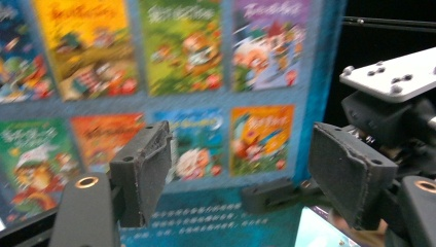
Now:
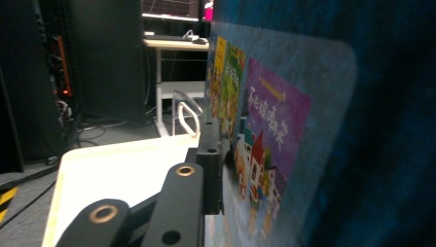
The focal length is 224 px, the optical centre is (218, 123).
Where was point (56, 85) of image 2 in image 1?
out of view
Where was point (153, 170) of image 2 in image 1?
out of view
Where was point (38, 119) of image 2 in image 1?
out of view
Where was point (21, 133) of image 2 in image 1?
out of view
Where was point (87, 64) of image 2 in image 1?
out of view
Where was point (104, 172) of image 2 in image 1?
out of view
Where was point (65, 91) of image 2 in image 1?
out of view
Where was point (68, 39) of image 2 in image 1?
out of view
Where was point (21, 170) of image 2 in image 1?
out of view
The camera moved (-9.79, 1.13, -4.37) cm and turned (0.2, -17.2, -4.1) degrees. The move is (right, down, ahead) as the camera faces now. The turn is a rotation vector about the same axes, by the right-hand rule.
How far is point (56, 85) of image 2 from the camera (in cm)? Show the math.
Match in image 1: out of view, so can't triangulate
Depth by eye ≈ 163.9 cm
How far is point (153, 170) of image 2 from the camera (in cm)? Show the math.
Match in image 1: out of view, so can't triangulate
Depth by eye ≈ 40.9 cm
